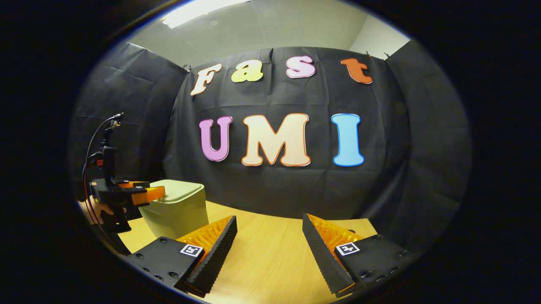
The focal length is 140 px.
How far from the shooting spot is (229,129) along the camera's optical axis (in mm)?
779

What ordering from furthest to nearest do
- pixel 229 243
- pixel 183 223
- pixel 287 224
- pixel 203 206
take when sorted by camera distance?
pixel 287 224
pixel 203 206
pixel 183 223
pixel 229 243

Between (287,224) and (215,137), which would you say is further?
(215,137)

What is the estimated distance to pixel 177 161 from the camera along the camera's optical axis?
0.900 m

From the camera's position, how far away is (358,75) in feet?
1.945

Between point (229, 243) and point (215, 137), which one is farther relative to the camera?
point (215, 137)

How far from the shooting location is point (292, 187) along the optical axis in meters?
0.695

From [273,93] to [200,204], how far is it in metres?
0.745

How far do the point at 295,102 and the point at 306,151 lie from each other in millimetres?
312

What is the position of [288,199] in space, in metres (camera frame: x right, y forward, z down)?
(0.103, 0.704, 0.272)

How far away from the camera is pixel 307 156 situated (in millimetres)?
672

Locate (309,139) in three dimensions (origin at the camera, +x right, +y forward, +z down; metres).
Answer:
(0.203, 0.670, -0.094)

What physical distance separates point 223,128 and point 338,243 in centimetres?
83.1

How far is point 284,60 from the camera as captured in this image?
72.6cm

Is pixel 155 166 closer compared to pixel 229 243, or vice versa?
pixel 229 243

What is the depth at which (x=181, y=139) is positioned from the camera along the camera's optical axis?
89.1 centimetres

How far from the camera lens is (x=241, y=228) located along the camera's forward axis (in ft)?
1.905

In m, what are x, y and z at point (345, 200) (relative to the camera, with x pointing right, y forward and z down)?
(0.414, 0.620, 0.282)

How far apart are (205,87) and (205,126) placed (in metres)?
0.404

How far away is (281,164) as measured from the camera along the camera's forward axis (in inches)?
27.71

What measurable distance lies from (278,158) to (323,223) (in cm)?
59.1

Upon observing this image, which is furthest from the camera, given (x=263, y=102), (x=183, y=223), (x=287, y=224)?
(x=263, y=102)

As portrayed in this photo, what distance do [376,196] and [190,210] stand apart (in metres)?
0.898
